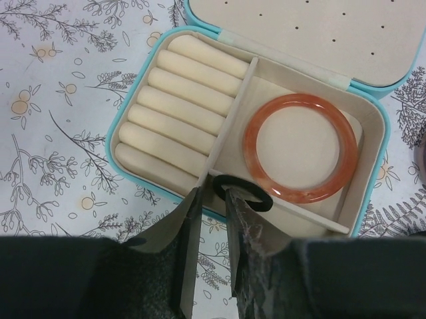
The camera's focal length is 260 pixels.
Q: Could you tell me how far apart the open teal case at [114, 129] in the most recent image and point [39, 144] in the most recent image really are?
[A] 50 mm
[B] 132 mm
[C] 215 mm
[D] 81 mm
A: [D] 81 mm
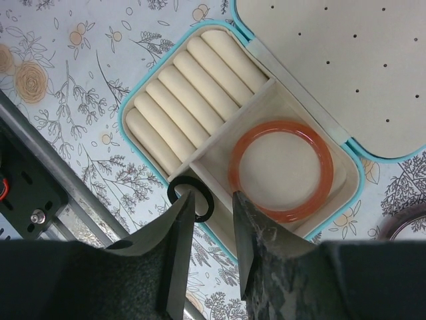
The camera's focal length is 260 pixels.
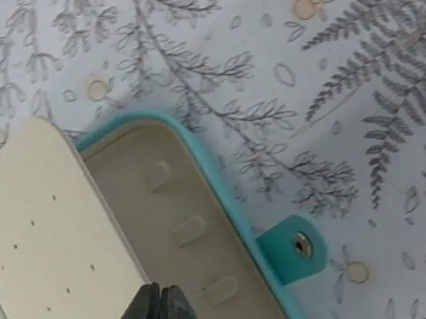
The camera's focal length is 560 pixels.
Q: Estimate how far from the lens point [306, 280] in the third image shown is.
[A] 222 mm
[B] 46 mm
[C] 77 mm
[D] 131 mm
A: [A] 222 mm
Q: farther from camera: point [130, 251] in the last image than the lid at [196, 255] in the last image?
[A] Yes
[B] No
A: [B] No
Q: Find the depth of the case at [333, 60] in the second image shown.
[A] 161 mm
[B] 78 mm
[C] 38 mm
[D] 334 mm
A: [A] 161 mm
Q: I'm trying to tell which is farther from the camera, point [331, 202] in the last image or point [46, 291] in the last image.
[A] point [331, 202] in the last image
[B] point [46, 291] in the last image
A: [A] point [331, 202] in the last image
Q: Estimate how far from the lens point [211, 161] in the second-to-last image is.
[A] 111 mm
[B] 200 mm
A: [B] 200 mm
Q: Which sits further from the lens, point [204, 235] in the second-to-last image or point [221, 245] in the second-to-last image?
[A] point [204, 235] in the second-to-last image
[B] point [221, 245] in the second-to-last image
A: [A] point [204, 235] in the second-to-last image
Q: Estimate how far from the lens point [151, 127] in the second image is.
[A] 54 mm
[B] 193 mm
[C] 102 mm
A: [B] 193 mm
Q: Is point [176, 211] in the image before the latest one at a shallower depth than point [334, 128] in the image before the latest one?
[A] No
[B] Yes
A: [B] Yes
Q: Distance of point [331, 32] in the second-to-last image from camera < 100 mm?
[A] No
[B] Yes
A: [A] No
